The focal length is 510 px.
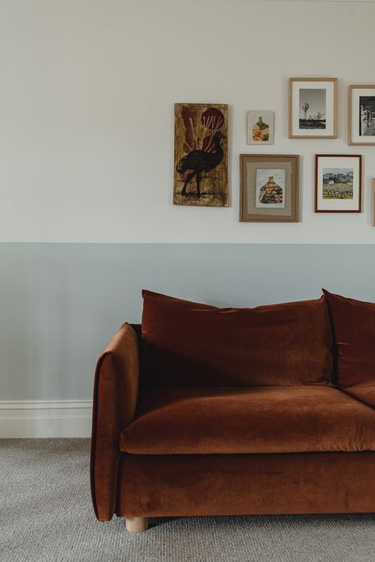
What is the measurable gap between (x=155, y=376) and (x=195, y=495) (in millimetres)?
641

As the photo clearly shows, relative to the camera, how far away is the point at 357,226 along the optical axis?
2.93m

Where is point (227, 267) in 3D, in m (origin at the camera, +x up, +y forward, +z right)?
(0.08, 2.92, 0.23)

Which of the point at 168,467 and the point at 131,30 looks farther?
the point at 131,30

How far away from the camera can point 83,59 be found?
288 cm

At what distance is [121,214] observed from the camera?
290cm

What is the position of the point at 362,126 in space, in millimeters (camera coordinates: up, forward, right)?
(890, 2926, 1006)

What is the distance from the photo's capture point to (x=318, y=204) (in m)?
2.91

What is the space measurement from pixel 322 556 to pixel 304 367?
0.84 metres

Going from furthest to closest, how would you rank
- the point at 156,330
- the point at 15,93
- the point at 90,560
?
1. the point at 15,93
2. the point at 156,330
3. the point at 90,560

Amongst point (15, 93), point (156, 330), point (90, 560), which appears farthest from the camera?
point (15, 93)

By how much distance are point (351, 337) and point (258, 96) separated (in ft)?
4.84

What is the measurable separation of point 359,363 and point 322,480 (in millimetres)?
685

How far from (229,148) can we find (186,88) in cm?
42

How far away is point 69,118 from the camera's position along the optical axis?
2.89 metres

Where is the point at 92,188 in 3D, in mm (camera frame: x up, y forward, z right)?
(525, 2893, -541)

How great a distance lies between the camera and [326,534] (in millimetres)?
1805

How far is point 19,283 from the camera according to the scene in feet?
9.53

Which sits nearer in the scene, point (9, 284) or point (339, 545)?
point (339, 545)

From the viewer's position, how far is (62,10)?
288 centimetres

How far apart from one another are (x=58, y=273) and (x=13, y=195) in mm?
505

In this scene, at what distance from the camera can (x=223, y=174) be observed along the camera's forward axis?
2889 mm
